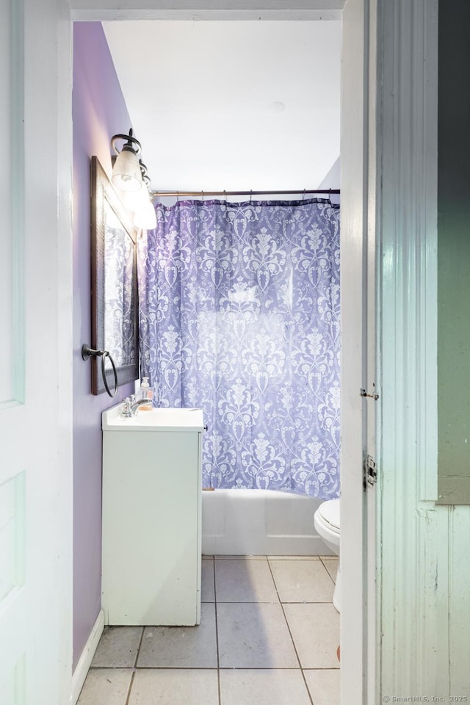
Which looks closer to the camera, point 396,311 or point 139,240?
point 396,311

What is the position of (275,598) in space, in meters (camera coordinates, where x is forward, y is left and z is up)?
(1.84, -0.20, -1.20)

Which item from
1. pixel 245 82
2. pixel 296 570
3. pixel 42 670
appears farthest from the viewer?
pixel 296 570

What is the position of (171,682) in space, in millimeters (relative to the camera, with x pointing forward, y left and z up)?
(1344, 225, -1171)

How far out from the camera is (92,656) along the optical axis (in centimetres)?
144

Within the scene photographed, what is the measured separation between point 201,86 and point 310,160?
0.90 metres

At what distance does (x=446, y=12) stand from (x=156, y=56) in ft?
4.44

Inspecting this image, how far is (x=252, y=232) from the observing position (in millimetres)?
2326

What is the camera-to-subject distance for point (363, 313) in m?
0.72

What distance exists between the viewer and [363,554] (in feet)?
2.36

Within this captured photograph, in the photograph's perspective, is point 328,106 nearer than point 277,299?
Yes

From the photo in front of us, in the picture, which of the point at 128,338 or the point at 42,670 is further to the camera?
the point at 128,338

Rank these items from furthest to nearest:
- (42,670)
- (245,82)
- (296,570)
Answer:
(296,570)
(245,82)
(42,670)

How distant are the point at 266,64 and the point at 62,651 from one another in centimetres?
214

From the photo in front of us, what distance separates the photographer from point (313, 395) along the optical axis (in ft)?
7.57

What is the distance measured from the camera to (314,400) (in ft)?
7.57

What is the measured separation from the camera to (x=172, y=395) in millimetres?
2316

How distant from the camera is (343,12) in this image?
870 millimetres

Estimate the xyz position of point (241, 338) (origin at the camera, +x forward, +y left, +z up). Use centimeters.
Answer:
(232, -4, 8)

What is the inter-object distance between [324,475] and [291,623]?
823 mm

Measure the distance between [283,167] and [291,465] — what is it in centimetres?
192

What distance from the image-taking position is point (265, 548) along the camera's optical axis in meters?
2.26

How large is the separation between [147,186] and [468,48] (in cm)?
168
